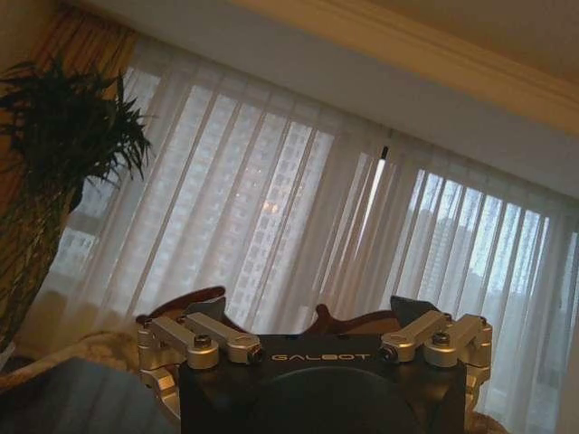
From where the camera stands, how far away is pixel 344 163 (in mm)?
2652

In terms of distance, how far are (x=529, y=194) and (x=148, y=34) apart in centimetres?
307.1

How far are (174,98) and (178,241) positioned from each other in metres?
1.034

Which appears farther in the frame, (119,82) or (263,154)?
(263,154)

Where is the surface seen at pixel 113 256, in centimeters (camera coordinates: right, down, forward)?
(-119.4, 23.9, 237.5)

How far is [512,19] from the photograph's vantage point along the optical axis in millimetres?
1590

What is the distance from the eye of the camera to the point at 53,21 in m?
2.325

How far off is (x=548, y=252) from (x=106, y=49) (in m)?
3.578

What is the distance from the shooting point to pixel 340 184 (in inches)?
103.47

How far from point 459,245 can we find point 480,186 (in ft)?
1.668

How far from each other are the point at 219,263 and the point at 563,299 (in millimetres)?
2641

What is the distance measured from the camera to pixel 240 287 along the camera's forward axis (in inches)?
96.11

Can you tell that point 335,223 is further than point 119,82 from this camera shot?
Yes

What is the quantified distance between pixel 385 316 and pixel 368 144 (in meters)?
1.347

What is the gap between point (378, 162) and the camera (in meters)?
2.698

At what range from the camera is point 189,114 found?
2.544 metres

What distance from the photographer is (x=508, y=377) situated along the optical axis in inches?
102.85

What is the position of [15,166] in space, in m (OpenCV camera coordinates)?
(-1.697, -0.331, 2.169)

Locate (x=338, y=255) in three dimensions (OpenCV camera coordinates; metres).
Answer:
(0.339, 0.249, 2.563)

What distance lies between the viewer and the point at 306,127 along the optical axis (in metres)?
2.640
